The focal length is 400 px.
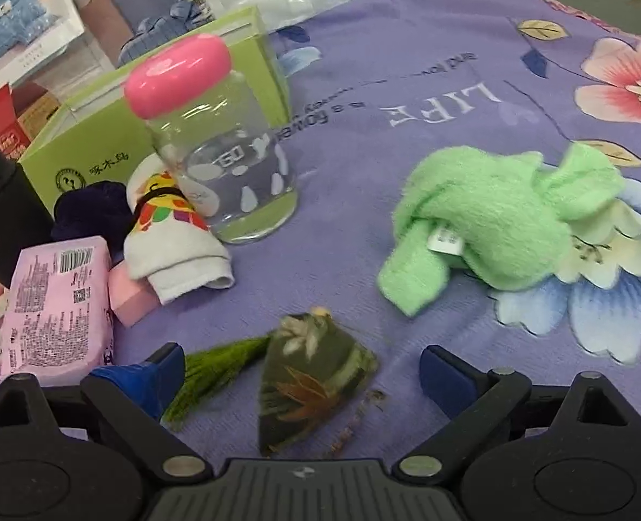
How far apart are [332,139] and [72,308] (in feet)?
0.721

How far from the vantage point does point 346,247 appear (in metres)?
0.221

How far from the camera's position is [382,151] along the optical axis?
0.274 metres

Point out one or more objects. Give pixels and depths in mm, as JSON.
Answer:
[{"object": "green tassel", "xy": [219, 369], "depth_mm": 175}, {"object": "knotted green towel", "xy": [495, 223], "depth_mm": 143}, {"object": "dark green triangular sachet", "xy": [311, 385], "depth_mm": 135}]

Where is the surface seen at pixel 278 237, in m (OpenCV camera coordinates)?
(-0.025, -0.014, 0.245)

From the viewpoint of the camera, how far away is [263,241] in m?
0.247

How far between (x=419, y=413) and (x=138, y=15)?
570 mm

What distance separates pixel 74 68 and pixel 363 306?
0.578m

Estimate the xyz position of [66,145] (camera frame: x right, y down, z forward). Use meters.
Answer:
(-0.235, -0.105, 0.310)

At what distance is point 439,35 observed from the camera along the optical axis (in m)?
0.371

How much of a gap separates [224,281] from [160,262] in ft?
0.123

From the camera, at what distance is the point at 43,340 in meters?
0.190

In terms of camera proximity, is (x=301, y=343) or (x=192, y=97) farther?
(x=192, y=97)

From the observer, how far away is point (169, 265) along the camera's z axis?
0.212 m

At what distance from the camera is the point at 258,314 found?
0.676 feet

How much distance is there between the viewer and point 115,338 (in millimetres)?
225

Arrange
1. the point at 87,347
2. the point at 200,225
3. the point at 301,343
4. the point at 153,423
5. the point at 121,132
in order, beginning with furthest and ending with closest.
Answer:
the point at 121,132, the point at 200,225, the point at 87,347, the point at 301,343, the point at 153,423

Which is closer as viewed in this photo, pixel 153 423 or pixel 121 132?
pixel 153 423
